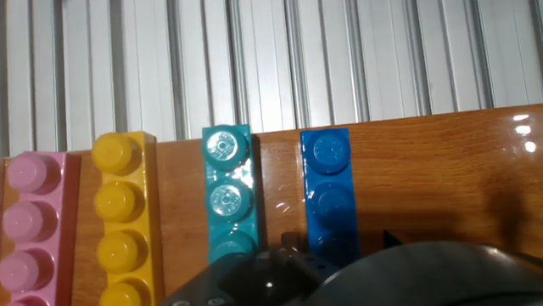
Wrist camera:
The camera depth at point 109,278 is 0.255 m.
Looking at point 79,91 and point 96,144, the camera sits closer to point 96,144.
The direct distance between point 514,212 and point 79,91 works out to 0.331 m.
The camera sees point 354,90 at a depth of 0.287 m.
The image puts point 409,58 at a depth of 0.288 m.
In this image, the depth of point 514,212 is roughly 0.272 m.
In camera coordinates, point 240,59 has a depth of 0.292 m.
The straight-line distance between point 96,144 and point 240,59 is 0.119 m.
